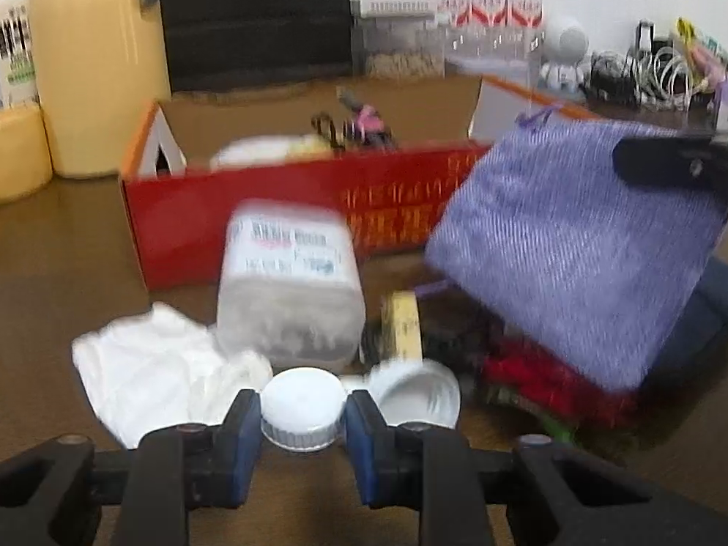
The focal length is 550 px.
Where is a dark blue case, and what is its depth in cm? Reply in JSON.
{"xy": [712, 315], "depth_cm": 20.8}
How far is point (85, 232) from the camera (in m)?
0.40
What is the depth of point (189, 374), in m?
0.23
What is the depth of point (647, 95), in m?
0.74
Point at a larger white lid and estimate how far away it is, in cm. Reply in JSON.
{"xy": [419, 396], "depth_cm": 19.6}
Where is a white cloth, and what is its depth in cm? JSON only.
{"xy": [155, 374], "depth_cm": 22.9}
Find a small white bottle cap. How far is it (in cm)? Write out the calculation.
Location: (302, 415)
Opposite edges: (303, 367), (303, 452)
Span in the image = 452 - 367 = 85 px
Real span ≈ 2.3 cm
Depth = focal length × real span / span in the image = 550 × 2.3 / 85 = 14.9 cm
